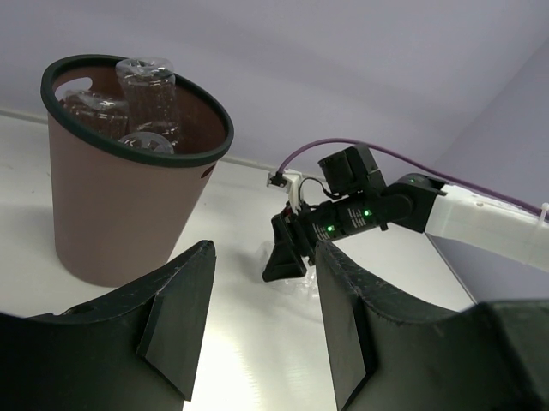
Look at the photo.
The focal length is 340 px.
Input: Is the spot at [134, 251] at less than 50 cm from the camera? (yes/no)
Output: yes
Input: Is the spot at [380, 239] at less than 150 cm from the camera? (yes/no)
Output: yes
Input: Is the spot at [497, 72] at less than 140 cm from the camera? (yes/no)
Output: yes
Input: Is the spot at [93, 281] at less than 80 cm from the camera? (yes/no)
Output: yes
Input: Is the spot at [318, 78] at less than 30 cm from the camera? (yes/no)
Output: no
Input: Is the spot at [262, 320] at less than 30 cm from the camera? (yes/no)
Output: no
